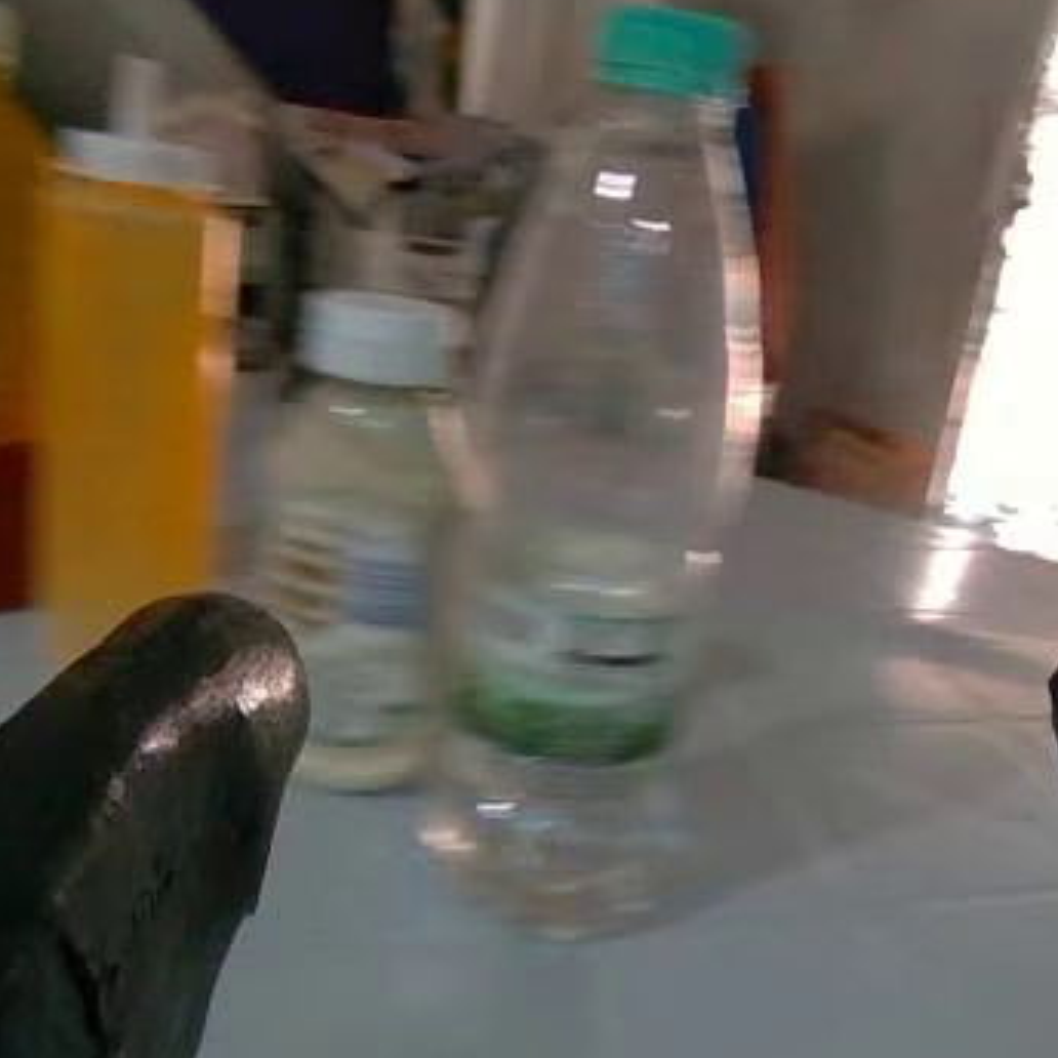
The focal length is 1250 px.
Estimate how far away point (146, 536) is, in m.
0.378
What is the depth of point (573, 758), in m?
0.274
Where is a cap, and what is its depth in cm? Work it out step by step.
Location: (675, 53)
Endpoints: (602, 40), (745, 63)
Size in pixels = sqrt((745 - 602)**2 + (63 - 40)**2) = 145 px
Actual size ~ 3.0 cm
Distance from the camera = focal length * actual size / size in pixels = 1250 * 3.0 / 145 = 25.9 cm
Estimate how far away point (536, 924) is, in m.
0.295
